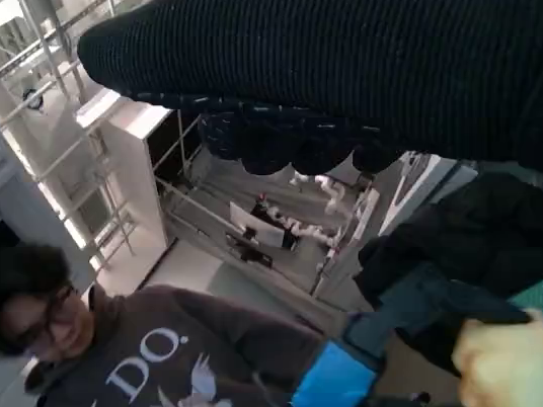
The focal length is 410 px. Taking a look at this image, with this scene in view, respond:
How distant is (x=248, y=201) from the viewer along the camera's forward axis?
5.400 metres

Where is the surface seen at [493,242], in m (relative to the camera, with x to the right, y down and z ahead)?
(0.654, 0.115, 1.200)

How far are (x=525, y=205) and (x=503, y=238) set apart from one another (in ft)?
0.559

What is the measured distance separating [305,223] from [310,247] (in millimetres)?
327

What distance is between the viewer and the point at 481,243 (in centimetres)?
119.6

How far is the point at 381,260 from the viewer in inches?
55.26

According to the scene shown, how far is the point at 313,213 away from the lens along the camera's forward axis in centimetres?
507.8

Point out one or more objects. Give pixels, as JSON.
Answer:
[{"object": "person", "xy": [95, 378]}]

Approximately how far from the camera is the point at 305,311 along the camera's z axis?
4.932 metres

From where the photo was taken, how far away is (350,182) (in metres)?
4.662

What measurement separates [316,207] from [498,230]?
12.459ft

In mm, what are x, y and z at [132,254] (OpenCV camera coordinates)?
(-1751, 644, 5073)

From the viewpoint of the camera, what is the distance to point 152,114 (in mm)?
3492

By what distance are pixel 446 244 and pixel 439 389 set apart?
190.2 centimetres

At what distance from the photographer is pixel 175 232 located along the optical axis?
524.7cm
